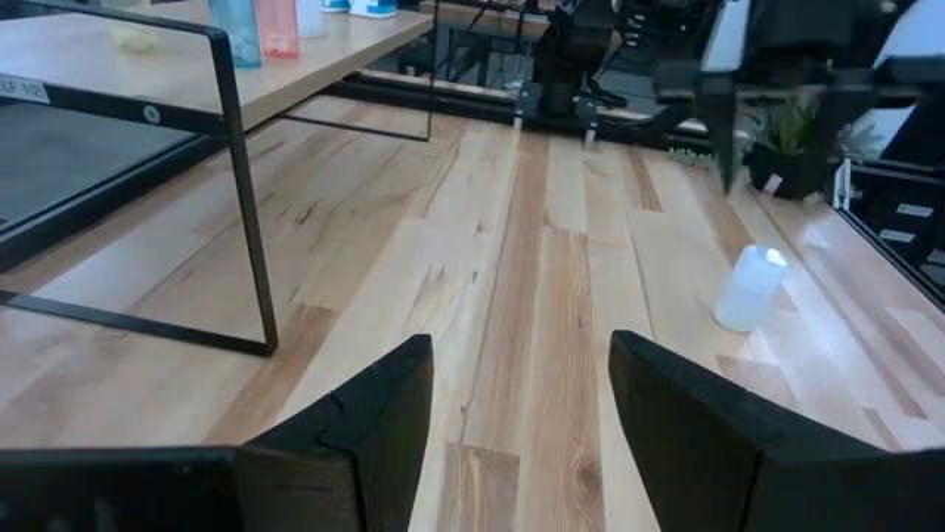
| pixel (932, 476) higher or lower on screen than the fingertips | lower |
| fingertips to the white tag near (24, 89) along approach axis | 13 cm |
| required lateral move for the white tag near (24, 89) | left |
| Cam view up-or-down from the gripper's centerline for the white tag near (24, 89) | up |
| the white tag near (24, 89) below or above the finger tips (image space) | above |
